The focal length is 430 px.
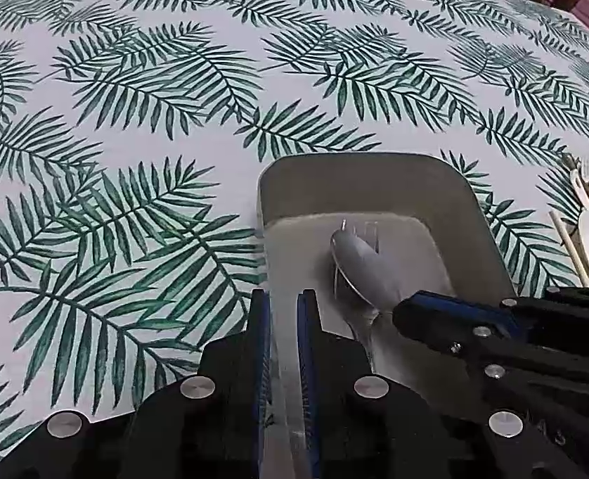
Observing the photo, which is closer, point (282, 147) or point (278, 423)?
point (278, 423)

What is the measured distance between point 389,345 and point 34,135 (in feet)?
0.967

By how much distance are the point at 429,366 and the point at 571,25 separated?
72.4 centimetres

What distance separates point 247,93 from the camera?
343mm

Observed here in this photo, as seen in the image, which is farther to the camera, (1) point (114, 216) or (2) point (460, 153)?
(2) point (460, 153)

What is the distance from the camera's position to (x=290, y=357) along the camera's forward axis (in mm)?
220

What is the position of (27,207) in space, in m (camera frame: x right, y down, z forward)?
(-0.181, -0.018, 0.252)

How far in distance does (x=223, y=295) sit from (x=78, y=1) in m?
0.429

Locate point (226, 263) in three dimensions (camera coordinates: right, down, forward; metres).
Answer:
(-0.039, 0.014, 0.250)

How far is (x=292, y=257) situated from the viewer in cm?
25.6

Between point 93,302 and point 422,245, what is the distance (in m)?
0.205

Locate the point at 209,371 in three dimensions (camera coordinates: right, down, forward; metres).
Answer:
(-0.019, 0.030, 0.093)

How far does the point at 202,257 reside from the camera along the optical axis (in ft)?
0.822

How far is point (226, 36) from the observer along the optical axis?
395mm

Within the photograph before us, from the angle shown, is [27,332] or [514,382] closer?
[514,382]

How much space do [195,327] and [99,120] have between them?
18.9 centimetres

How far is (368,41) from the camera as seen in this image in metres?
0.417

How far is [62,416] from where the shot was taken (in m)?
0.071

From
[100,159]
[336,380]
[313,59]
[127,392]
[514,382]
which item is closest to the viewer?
[336,380]

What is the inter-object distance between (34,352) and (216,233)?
0.131 meters

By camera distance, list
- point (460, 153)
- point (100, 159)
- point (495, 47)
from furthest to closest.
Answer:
point (495, 47), point (460, 153), point (100, 159)

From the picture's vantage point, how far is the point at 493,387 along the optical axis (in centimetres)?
12.6

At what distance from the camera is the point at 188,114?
0.320m
